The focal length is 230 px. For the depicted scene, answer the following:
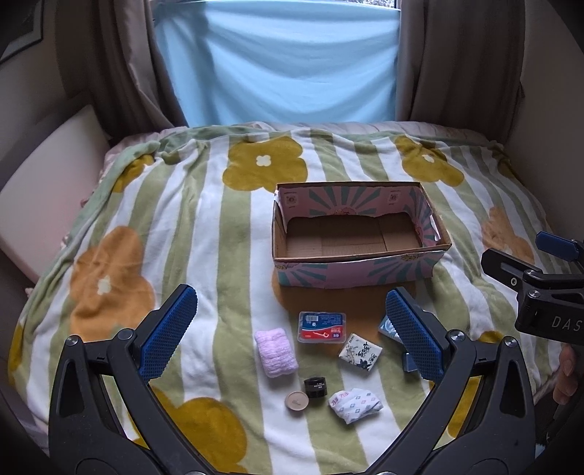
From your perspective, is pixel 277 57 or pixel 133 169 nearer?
pixel 133 169

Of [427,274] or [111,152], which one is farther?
[111,152]

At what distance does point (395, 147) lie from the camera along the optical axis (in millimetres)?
691

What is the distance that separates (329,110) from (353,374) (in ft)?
3.55

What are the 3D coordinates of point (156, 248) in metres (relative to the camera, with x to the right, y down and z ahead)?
(-0.314, 0.057, 0.451)

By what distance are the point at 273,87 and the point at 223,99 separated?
247 mm

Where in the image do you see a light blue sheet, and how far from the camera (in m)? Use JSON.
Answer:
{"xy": [277, 62], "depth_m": 0.817}

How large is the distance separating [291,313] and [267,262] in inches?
4.82

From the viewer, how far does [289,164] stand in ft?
2.11

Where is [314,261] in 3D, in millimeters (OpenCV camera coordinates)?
(34, 59, 345)

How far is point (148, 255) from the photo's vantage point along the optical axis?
43.6 centimetres

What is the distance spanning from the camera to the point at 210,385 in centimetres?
29.9

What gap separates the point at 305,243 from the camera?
0.47 m

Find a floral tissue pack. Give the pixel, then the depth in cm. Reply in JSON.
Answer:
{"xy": [360, 352], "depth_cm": 31.8}

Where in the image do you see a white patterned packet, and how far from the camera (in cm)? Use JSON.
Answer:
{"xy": [356, 406], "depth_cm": 24.8}

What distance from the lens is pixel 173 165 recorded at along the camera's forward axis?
61.6 centimetres

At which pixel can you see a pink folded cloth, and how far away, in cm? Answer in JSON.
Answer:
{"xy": [276, 352], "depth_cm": 30.4}

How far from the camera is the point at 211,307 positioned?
405 mm

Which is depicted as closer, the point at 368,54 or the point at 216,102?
the point at 368,54

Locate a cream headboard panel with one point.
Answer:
[47,175]

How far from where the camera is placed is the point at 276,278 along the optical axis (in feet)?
1.43

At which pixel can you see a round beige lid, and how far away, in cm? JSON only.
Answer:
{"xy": [296, 401], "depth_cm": 27.0}

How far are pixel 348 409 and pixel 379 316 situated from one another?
18.2 cm
